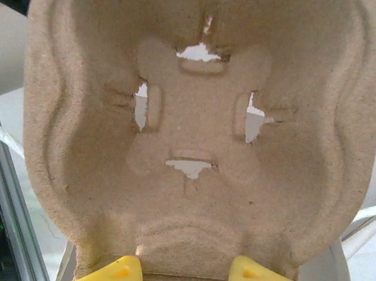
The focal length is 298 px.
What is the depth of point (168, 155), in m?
0.123
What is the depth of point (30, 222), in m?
0.410
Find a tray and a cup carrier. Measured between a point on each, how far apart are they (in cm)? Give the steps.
Tray: pixel (199, 108), depth ≈ 12.3 cm
Cup carrier: pixel (199, 139), depth ≈ 12.4 cm
Gap across the image ≈ 1.3 cm
Depth gap = 12.4 − 12.3 = 0.1 cm
Distance = √(gap across the image² + depth gap²) = √(1.3² + 0.1²) = 1.3 cm
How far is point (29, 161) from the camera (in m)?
0.083
